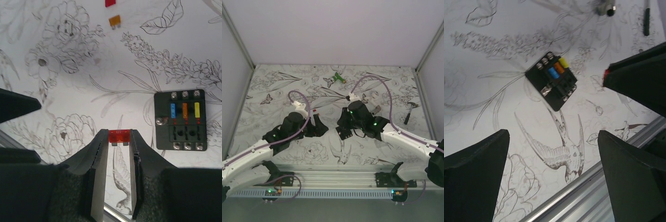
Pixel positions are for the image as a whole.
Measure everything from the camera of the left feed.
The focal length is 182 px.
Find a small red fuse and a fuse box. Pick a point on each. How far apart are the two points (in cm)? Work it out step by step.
Small red fuse: pixel (119, 136), depth: about 14.7 cm
Fuse box: pixel (180, 120), depth: about 24.5 cm
Gap in the image plane: about 8.2 cm
Depth gap = 24.5 - 14.7 = 9.8 cm
Straight-line distance = sqrt(gap in the image plane^2 + depth gap^2) = sqrt(8.2^2 + 9.8^2) = 12.8 cm
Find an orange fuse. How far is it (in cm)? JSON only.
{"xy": [115, 21], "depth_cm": 30.0}
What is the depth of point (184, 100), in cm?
24.3
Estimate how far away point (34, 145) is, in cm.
38.6
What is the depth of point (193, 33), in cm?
25.3
